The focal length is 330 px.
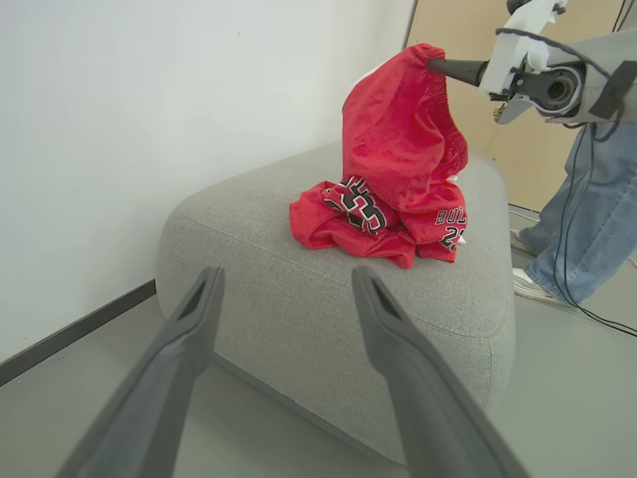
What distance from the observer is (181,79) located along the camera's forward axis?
26.87 inches

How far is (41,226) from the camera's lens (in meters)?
0.532

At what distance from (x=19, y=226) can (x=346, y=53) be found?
47.84 inches

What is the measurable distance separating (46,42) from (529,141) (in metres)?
1.983

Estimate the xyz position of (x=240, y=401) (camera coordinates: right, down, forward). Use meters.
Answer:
(-0.154, 0.325, 0.617)

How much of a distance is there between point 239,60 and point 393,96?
572mm

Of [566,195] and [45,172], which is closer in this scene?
[45,172]

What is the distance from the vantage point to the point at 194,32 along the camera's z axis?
0.671 m

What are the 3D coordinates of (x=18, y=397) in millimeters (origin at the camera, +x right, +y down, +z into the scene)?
(-558, 294, 525)

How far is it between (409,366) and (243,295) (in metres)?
0.429

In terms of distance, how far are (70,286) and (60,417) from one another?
0.251 metres

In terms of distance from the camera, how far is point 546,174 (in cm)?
174.6

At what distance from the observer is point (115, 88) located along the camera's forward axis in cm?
56.8

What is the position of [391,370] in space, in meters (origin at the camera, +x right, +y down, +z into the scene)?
(0.018, 0.032, 0.078)

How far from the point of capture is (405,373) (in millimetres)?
71

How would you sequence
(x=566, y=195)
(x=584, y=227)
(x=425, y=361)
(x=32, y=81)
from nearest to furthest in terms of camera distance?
(x=425, y=361), (x=32, y=81), (x=584, y=227), (x=566, y=195)

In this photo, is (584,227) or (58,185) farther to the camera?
(584,227)

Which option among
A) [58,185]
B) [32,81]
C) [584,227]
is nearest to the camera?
[32,81]

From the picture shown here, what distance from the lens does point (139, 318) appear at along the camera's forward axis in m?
0.757

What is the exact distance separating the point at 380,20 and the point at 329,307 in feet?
4.700

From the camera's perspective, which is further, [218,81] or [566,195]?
[566,195]

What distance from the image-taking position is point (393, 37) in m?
1.575

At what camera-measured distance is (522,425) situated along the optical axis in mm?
651
